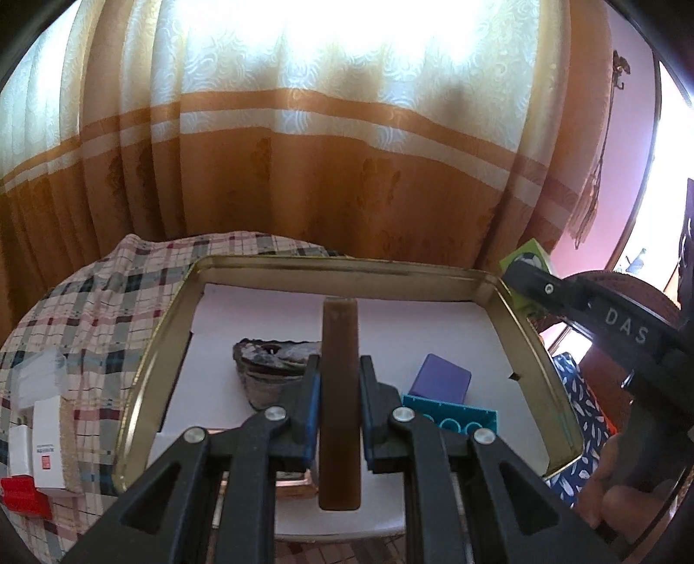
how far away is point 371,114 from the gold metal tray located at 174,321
Approx. 344 mm.
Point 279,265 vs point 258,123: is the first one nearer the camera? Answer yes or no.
Yes.
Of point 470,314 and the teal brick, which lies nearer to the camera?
The teal brick.
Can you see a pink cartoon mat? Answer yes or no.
No.
